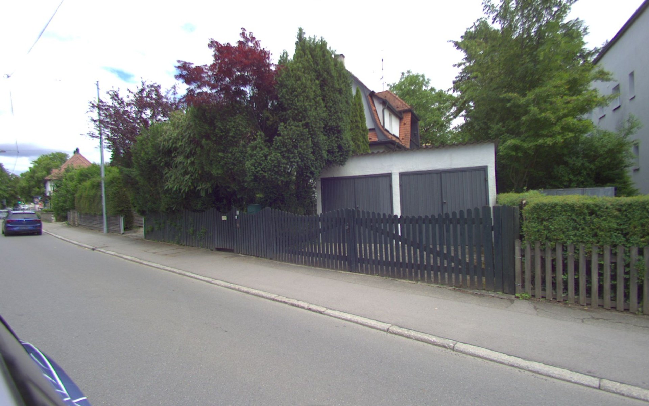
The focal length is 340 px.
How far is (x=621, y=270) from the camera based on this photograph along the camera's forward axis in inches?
165

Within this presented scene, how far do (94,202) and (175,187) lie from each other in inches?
517

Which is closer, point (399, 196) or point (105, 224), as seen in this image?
point (399, 196)

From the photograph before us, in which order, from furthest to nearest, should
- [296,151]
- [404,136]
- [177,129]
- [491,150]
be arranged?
[404,136]
[177,129]
[491,150]
[296,151]

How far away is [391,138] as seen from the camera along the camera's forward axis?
18706 mm

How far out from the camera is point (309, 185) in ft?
33.9

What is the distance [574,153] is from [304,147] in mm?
9201

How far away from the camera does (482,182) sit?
30.0 feet

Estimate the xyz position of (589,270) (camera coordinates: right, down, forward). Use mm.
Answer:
(3715, 918, 4634)

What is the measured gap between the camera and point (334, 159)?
31.6ft

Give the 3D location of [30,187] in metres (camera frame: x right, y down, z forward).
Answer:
(-64.35, -3.13, 75.11)

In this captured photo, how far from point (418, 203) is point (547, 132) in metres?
4.14

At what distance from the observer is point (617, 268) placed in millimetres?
4183

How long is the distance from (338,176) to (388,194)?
1.71 metres

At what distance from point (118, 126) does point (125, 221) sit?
265 inches

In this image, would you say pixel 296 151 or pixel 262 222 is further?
pixel 262 222

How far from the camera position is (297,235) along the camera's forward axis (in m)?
8.06

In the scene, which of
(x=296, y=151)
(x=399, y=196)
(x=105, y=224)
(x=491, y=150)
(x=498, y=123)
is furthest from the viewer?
(x=105, y=224)

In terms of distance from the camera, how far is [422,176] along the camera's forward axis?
9.79 m

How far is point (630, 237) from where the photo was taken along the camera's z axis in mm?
4141

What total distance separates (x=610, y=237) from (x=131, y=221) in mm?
19205

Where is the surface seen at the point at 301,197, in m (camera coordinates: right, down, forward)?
(-0.55, -0.12, 10.16)

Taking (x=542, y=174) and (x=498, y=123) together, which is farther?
(x=498, y=123)
